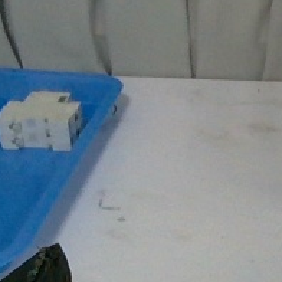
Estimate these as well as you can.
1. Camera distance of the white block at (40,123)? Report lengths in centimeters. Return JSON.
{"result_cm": 58.7}
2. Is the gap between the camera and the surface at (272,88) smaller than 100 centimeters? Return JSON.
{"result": true}
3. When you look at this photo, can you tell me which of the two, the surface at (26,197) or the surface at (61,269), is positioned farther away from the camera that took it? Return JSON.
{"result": "surface at (26,197)"}
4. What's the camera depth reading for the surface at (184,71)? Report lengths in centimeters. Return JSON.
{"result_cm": 72.7}
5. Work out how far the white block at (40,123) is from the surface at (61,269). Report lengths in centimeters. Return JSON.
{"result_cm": 49.3}
